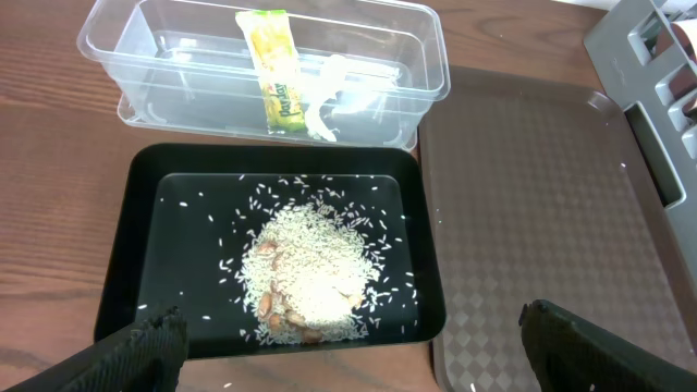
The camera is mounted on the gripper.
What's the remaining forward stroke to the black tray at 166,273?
17.9 centimeters

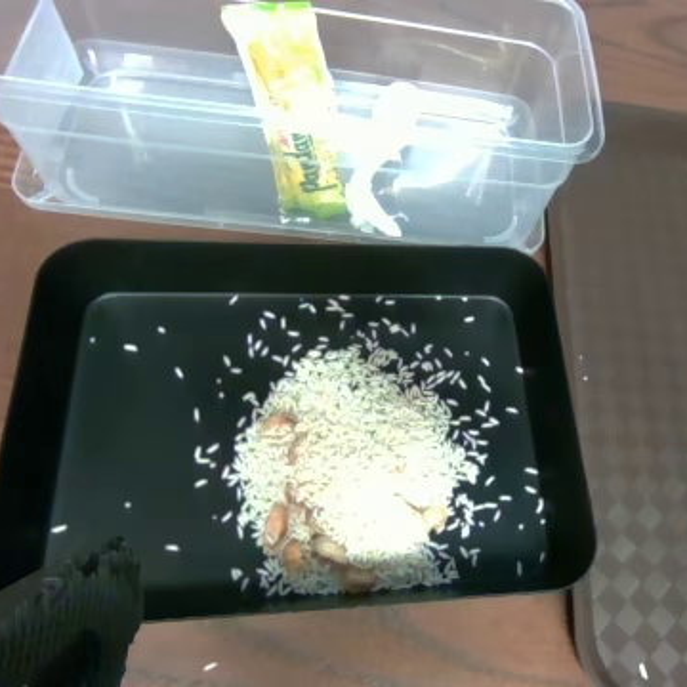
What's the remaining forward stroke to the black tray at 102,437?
19.2 centimeters

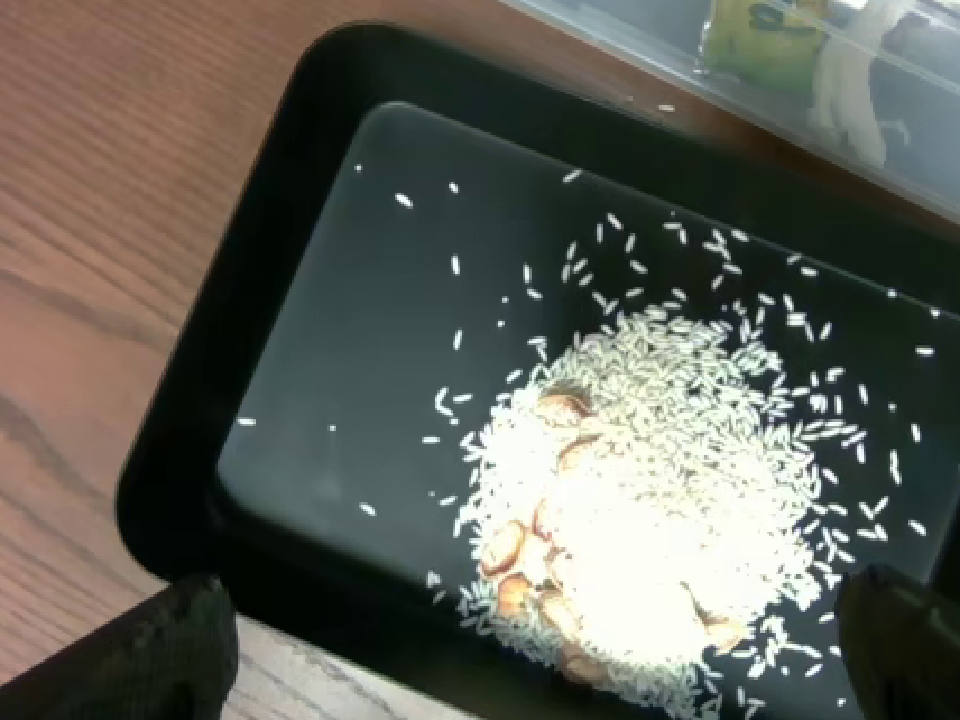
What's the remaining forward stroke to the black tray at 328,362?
16.3 centimeters

